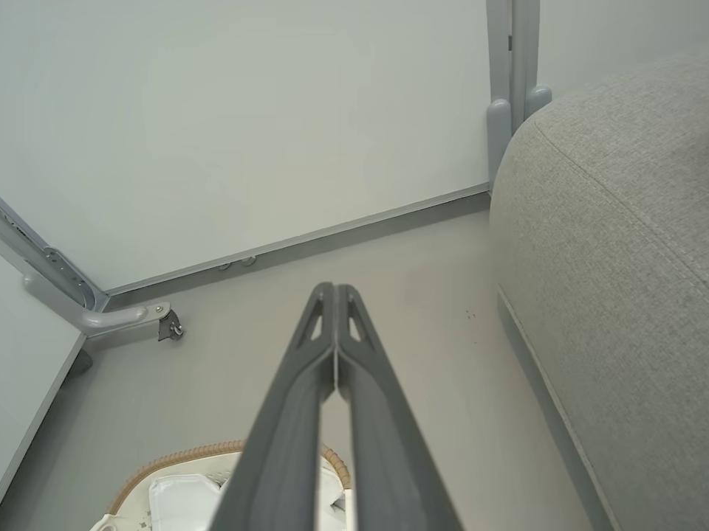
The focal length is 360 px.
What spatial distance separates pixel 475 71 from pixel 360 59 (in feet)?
0.620

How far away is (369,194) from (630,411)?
55.8 cm

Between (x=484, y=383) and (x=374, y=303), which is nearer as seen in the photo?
(x=484, y=383)

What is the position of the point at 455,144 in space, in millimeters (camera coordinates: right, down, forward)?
(183, -222, 677)

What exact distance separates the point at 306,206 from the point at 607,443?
1.948 feet

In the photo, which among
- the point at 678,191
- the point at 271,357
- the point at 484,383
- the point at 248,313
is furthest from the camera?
the point at 248,313

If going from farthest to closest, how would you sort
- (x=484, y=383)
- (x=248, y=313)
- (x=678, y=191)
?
(x=248, y=313) > (x=484, y=383) > (x=678, y=191)

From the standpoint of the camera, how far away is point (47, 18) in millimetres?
472

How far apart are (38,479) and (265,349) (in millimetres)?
490

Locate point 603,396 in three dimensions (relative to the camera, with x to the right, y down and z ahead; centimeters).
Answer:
(18.4, 9.7, 27.9)

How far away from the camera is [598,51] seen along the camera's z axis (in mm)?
593

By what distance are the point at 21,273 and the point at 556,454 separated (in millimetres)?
931

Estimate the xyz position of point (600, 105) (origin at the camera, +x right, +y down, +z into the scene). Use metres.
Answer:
(0.219, -0.143, 0.335)

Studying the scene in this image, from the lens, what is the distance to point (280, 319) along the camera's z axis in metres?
0.730

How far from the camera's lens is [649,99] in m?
0.308

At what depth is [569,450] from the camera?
450 mm

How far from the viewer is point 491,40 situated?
572mm

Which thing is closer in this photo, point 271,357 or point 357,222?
point 271,357

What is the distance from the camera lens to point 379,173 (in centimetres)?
70.3

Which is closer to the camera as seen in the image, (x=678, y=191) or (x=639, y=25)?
(x=678, y=191)

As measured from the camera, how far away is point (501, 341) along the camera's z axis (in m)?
0.574

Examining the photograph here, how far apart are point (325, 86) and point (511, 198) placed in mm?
363

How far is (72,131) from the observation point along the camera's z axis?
0.587m
